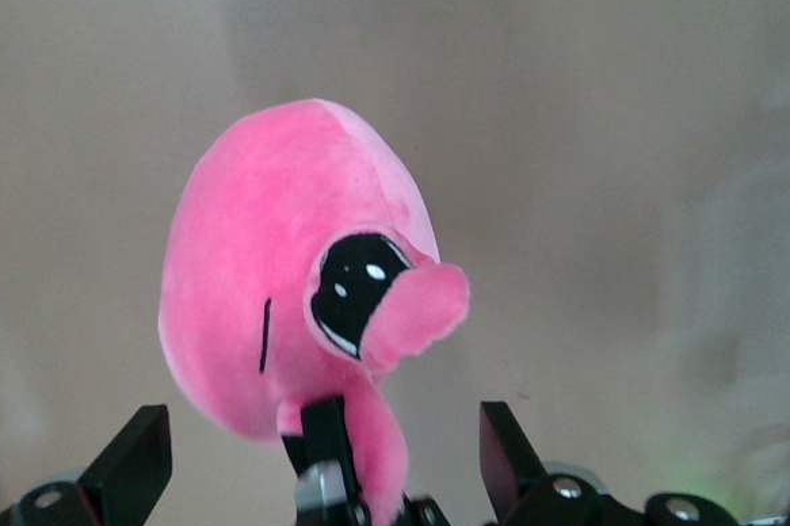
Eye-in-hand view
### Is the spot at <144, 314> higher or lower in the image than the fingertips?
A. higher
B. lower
A

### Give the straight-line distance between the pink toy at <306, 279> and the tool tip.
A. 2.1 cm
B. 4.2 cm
B

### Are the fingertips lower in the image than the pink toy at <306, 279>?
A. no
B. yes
B

